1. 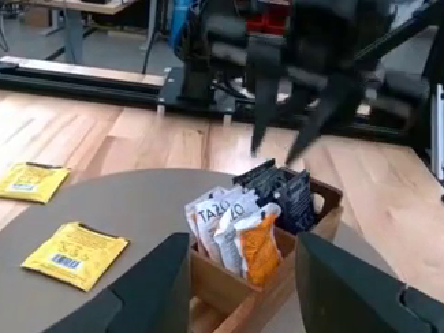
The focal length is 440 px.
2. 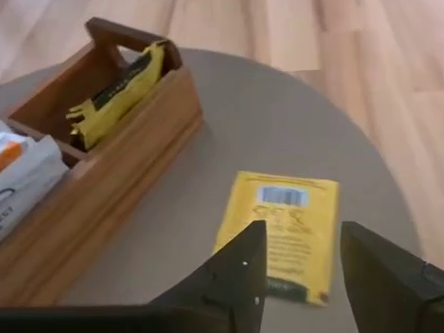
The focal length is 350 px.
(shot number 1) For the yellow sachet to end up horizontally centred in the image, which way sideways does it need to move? right
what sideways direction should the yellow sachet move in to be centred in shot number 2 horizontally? left
